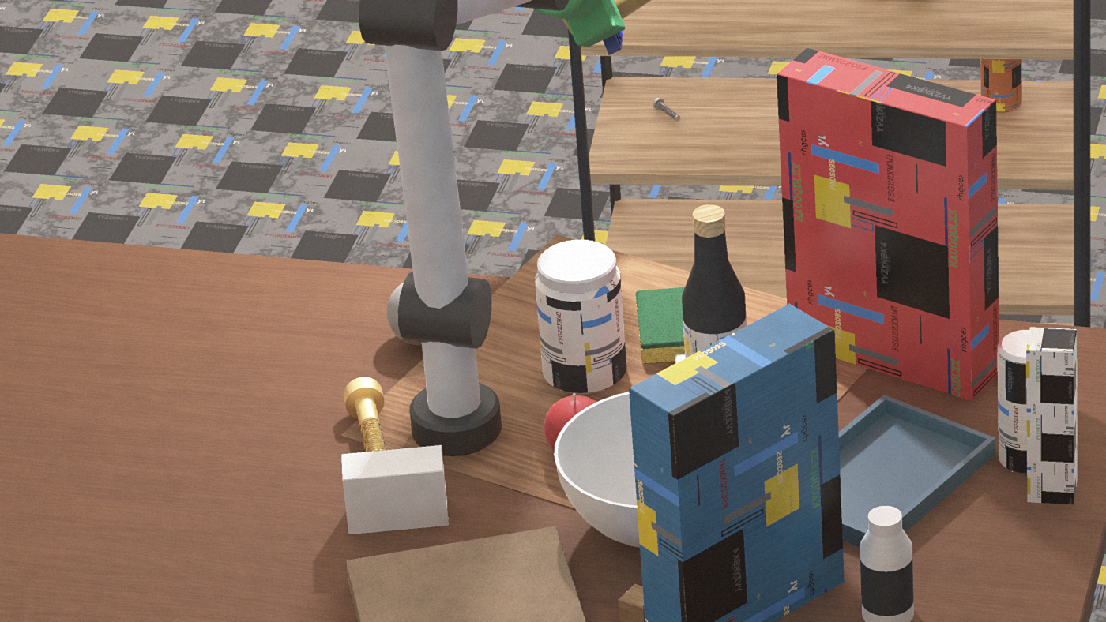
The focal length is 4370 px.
> Is the spot at (8, 428) more than 800 centimetres from where the picture was taken? True or false?
False.
> Give the depth of the bolt located at (366, 410) relative to the camera. Round it. Say it as you would aloud.
Four hundred twenty centimetres.
> does the camera sit more than 1000 centimetres from the spot at (404, 234)
True or false?
False.
